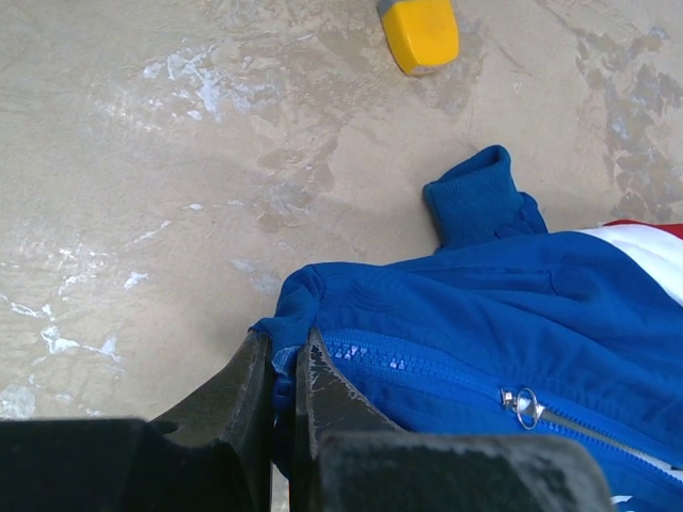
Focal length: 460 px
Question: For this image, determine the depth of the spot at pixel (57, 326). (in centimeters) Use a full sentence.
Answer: The distance between the lens and the spot at pixel (57, 326) is 22.4 cm.

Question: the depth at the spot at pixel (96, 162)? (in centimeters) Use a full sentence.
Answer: Along the camera's viewing axis, the spot at pixel (96, 162) is 23.6 cm out.

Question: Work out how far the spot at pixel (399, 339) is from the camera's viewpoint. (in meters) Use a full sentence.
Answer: The z-distance from the camera to the spot at pixel (399, 339) is 0.202 m.

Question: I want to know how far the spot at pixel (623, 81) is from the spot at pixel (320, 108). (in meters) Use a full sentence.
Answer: Between the spot at pixel (623, 81) and the spot at pixel (320, 108), the distance is 0.272 m.

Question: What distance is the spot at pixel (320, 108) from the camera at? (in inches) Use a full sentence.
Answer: The camera is separated from the spot at pixel (320, 108) by 11.3 in.

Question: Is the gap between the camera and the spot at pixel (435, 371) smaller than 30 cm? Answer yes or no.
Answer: Yes

